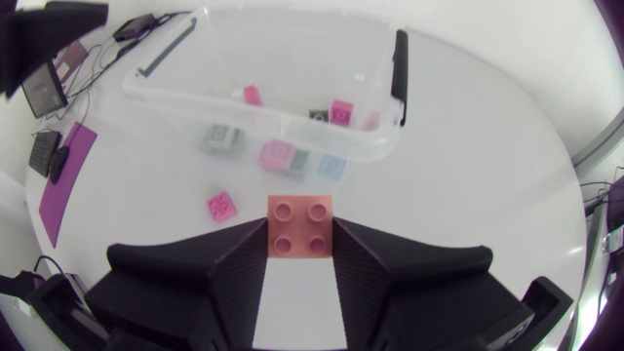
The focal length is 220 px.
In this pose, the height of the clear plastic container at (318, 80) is 18.0 cm.
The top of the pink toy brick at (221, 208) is 2.3 cm above the table.
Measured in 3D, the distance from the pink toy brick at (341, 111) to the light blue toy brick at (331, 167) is 9.0 cm.
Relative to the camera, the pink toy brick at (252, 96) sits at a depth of 34.1 cm.
